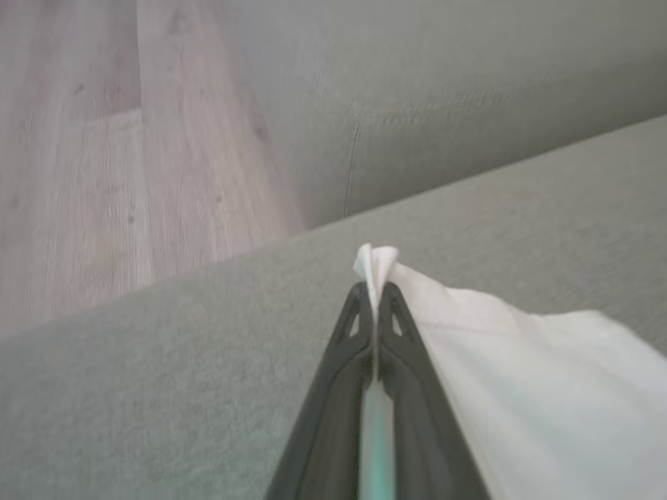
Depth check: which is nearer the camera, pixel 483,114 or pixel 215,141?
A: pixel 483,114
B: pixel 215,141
A: pixel 483,114
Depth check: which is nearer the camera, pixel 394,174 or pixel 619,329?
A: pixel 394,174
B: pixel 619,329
B: pixel 619,329
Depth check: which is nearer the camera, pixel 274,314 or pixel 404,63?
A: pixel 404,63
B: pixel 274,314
B: pixel 274,314
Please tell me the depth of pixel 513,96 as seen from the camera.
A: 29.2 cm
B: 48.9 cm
A: 29.2 cm
